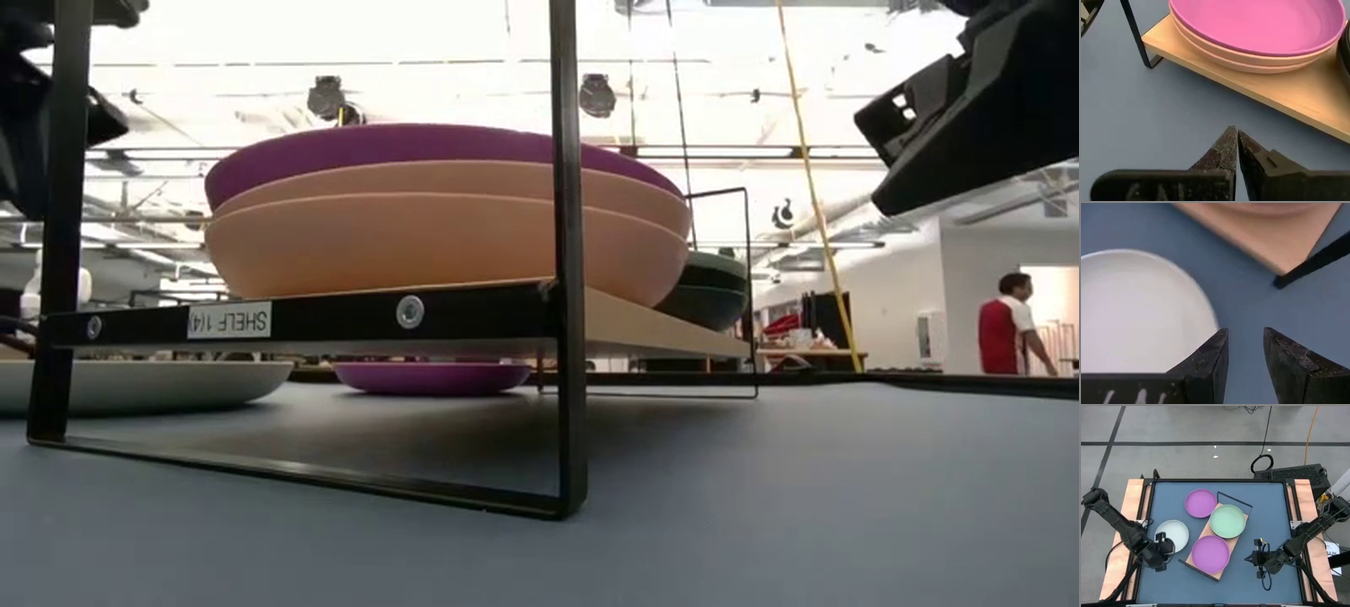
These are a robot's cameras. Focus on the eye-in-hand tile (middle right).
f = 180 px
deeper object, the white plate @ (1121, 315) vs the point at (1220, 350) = The white plate @ (1121, 315)
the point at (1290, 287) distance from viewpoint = 8.2 in
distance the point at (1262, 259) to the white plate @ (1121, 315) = 6.3 in
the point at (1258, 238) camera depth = 6.4 in
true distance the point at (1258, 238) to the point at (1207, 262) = 2.7 in
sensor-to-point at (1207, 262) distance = 8.4 in
